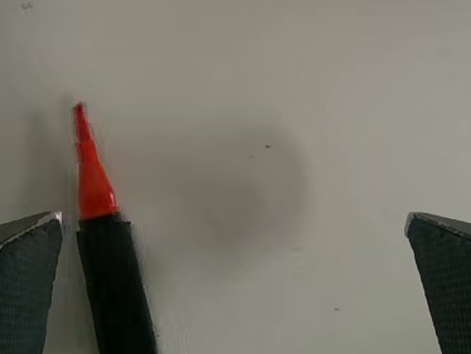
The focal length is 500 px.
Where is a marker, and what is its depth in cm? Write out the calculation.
Position in the image: (116, 297)
Endpoints: (90, 302), (145, 291)
Apparent size = sqrt((145 - 90)^2 + (302 - 291)^2) = 56 px
Physical size: about 1.3 cm
Depth = focal length * physical size / apparent size = 500 * 1.3 / 56 = 11.6 cm
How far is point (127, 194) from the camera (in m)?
0.13
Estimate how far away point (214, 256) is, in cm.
13.0
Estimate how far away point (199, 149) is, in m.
0.13
